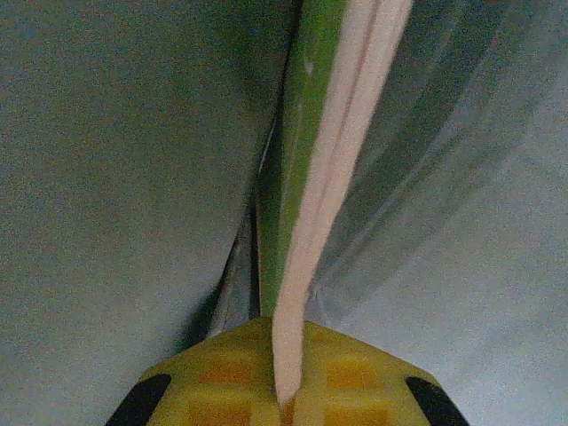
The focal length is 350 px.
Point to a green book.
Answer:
[288, 195]

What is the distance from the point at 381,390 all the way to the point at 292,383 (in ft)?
0.051

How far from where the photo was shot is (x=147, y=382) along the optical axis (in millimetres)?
62

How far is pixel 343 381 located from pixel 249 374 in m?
0.019

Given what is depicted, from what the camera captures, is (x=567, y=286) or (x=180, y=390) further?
(x=567, y=286)

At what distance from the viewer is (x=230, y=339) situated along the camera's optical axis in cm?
7.8

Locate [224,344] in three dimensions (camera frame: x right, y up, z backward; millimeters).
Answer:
(-13, -29, -76)

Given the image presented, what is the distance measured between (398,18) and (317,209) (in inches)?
1.08

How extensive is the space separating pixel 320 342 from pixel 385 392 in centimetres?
2.1

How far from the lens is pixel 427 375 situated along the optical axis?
65 mm

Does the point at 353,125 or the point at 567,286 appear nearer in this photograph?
the point at 353,125

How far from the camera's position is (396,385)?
0.200 feet

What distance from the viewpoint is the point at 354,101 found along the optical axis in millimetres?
47

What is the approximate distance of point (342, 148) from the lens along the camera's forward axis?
5.0cm

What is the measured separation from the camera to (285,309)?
5.7 cm

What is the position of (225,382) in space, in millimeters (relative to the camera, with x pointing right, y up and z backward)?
(-11, -33, -66)

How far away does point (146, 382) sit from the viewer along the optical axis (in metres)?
0.062

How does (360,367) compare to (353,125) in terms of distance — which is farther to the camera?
(360,367)
